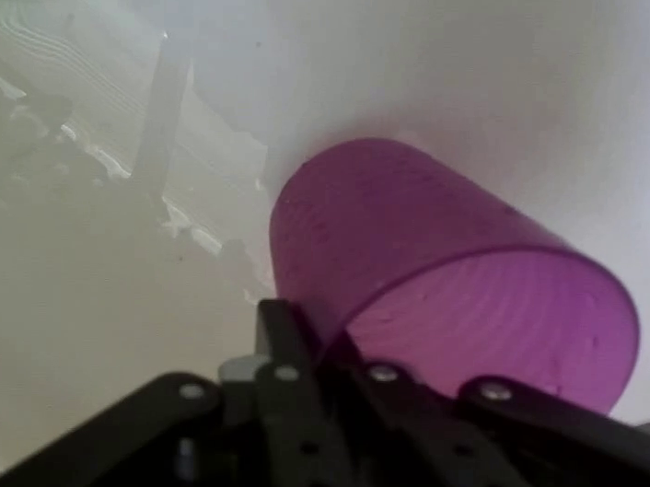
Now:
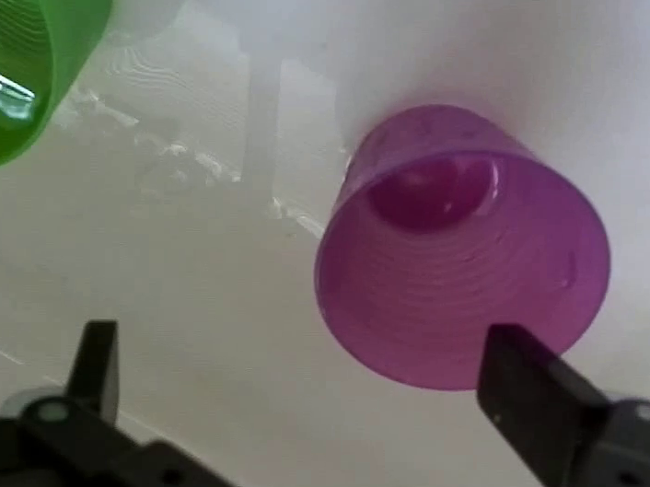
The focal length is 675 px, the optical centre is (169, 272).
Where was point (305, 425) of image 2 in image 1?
hidden
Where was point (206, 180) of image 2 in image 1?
[91, 178]
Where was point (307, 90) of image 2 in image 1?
[224, 94]
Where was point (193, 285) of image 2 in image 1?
[59, 297]
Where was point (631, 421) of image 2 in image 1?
on the gripper
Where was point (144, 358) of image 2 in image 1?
out of view
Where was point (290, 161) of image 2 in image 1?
[192, 173]
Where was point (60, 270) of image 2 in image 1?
out of view
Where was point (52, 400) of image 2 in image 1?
on the gripper
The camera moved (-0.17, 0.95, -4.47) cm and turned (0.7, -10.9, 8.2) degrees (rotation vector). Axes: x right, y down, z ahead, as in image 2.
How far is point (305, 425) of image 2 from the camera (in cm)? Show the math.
Match in image 1: hidden, so can't triangulate
Estimated depth ≈ 33.9 cm
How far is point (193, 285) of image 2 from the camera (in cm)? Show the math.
Match in image 1: (59, 297)
Lens distortion: small
With the camera's turn undone = (59, 297) rotated by (-0.7, 10.9, -8.2) degrees = (193, 311)
Parallax in y = 311 − 285 = 26 px
Pixels from centre = 311 − 272 = 39 px
Depth = (focal length × move down − pixels from centre × move ahead) / parallax = (675 × 0.95 − 39 × (-4.47)) / 26 = (641.25 − (-174.33)) / 26 = 815.58 / 26 = 31.4 cm
